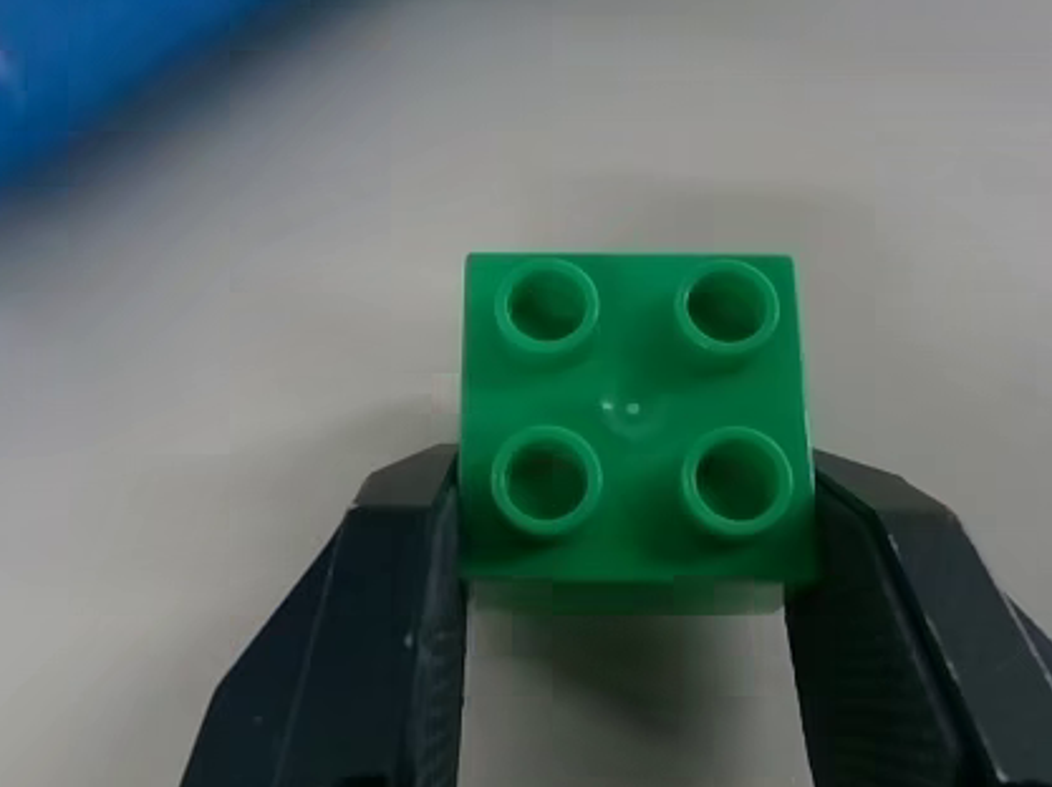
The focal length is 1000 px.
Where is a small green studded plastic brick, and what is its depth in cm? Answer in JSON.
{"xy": [634, 450], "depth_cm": 9.0}
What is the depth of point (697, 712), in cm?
8.9
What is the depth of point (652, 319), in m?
0.094
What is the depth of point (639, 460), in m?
0.090
